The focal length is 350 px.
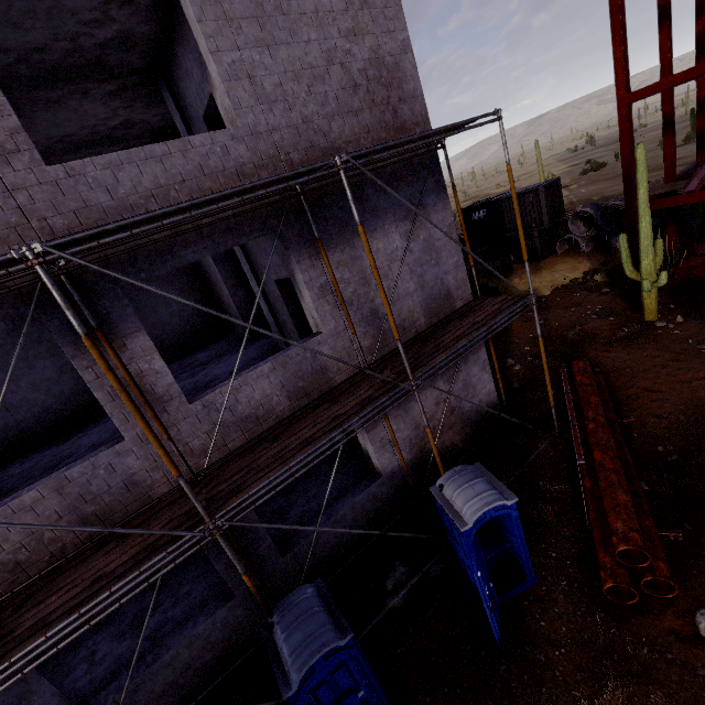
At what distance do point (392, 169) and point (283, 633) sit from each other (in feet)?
29.2

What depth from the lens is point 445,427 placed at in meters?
9.81

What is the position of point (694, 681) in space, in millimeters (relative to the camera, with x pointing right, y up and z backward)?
(4874, -4686, -5023)

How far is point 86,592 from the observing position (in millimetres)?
4586

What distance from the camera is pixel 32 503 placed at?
5262mm

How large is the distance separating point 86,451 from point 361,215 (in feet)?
29.9

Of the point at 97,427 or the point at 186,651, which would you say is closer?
the point at 186,651

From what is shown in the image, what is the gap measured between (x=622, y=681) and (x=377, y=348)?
21.9 ft

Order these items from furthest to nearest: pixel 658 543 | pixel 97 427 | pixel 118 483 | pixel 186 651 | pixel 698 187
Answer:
pixel 698 187 > pixel 97 427 > pixel 186 651 > pixel 658 543 > pixel 118 483

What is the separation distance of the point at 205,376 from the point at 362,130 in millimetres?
8597

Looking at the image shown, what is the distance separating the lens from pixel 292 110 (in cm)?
657

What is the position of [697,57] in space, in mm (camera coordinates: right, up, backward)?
(16042, 13688, -16375)

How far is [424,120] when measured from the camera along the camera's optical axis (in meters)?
8.18

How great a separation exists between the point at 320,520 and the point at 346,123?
330 inches

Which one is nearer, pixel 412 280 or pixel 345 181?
pixel 345 181

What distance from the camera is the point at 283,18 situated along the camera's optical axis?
6.30m

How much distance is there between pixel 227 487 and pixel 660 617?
7369 millimetres

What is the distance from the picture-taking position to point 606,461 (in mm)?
7547

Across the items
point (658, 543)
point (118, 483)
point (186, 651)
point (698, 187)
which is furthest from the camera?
point (698, 187)

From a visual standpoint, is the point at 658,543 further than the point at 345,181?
Yes

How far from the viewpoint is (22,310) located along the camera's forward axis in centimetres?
495

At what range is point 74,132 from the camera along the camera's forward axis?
9.91 m

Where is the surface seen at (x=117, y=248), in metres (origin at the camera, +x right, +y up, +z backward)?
(-3.62, 1.60, -5.43)
